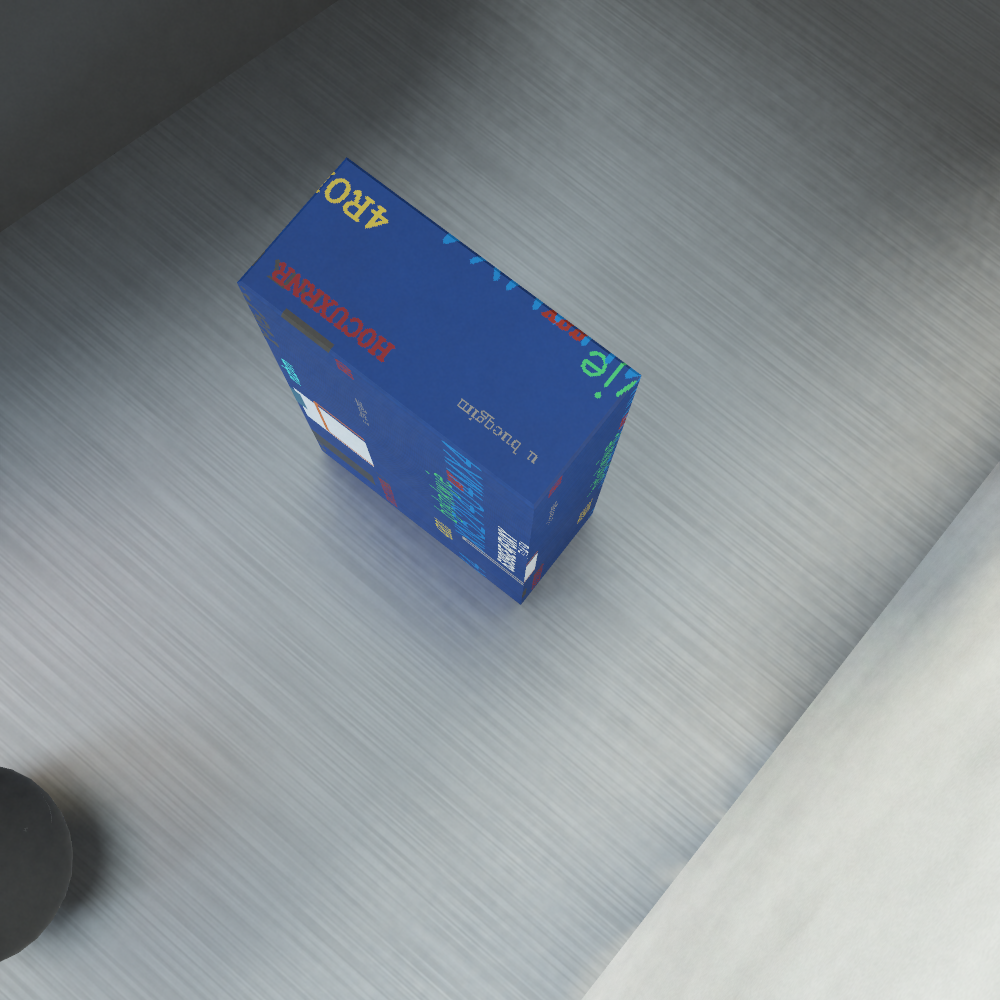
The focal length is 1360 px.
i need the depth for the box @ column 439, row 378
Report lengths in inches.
11.8 inches
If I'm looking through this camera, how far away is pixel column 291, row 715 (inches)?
17.3 inches
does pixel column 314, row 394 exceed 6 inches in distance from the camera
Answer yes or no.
Yes
